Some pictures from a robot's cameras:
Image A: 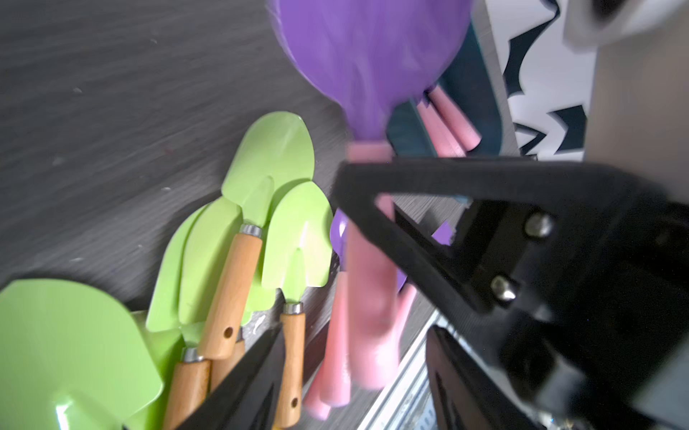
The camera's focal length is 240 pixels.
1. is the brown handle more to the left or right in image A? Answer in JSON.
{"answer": "left"}
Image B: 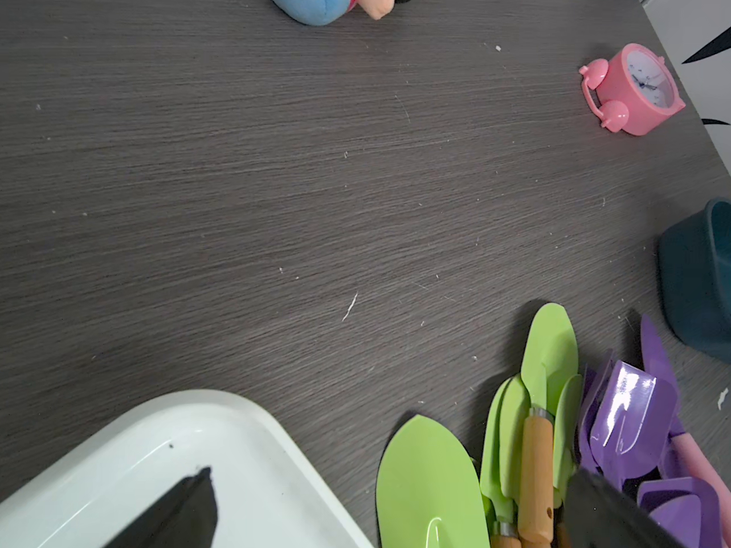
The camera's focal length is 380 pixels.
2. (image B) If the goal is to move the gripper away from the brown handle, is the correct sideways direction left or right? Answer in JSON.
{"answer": "left"}
